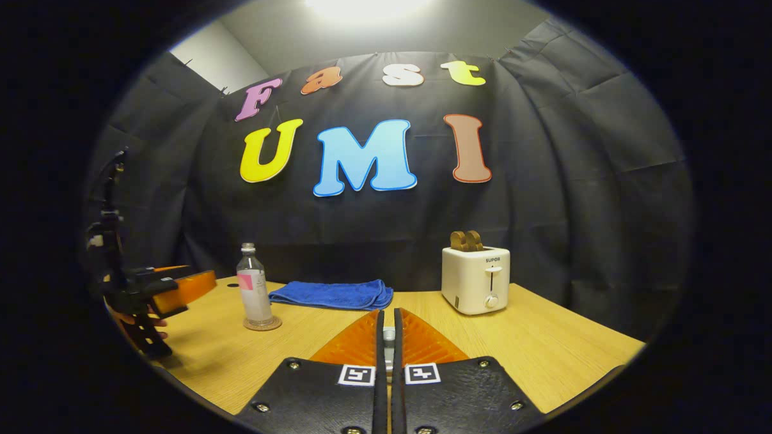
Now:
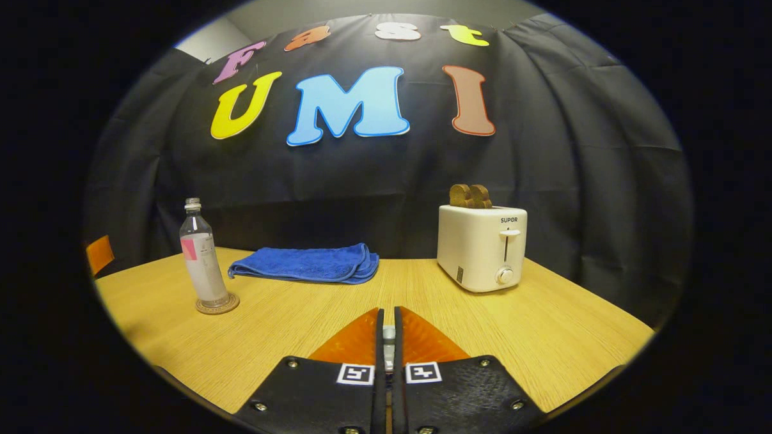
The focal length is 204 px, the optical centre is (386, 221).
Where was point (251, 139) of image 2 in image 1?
[280, 185]
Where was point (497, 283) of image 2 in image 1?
[486, 307]
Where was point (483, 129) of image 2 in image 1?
[480, 176]
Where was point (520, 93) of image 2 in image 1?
[514, 134]
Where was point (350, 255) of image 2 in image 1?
[370, 289]
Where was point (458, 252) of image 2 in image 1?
[456, 285]
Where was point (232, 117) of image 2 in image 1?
[260, 161]
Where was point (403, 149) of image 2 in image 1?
[412, 200]
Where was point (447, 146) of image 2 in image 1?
[449, 194]
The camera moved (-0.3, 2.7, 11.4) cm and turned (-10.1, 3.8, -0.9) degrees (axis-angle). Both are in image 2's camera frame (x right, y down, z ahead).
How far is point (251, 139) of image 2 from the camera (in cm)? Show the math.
Match in image 1: (280, 185)
Lens distortion: too large to triangulate
Depth ≈ 49.9 cm
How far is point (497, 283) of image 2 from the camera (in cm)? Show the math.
Match in image 1: (486, 307)
Lens distortion: too large to triangulate
Depth ≈ 29.7 cm
